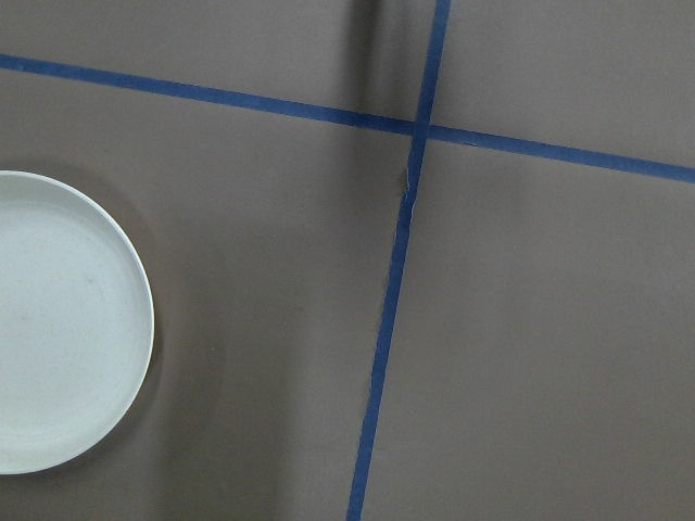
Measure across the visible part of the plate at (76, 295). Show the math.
Real size ≈ 18.2 cm
Opposite edges: (77, 191), (77, 455)
Size in the image = 455 − 191 = 264 px
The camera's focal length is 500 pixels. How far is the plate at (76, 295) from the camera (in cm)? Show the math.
Depth = focal length × real size / size in the image = 500 × 18.2 / 264 = 34.5 cm
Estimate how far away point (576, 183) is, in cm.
34.8
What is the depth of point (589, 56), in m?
0.347
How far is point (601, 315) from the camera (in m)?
0.349
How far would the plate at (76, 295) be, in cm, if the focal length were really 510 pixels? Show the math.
Depth = focal length × real size / size in the image = 510 × 18.2 / 264 = 35.2 cm
